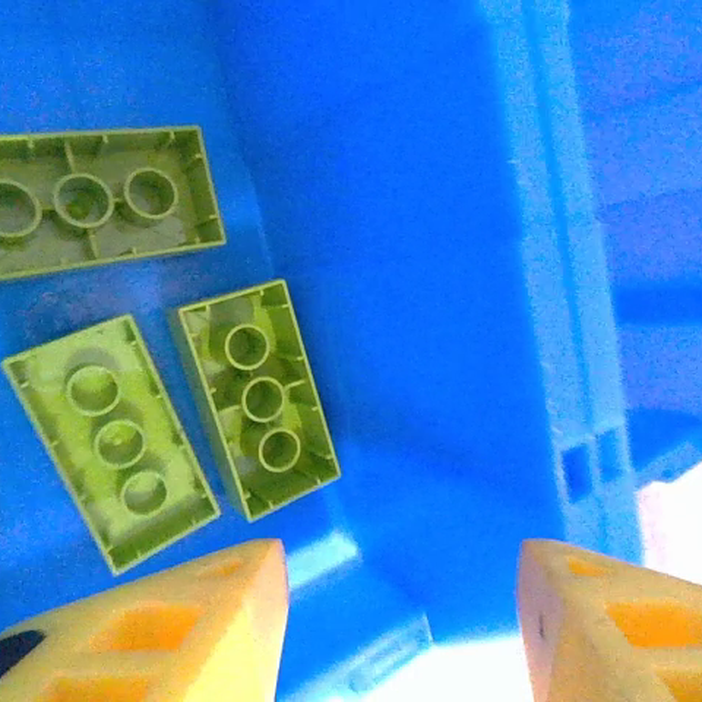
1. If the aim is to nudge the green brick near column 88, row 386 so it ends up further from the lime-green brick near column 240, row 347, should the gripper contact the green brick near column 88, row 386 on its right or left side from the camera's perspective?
right
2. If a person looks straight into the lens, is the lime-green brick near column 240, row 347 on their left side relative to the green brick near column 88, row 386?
yes
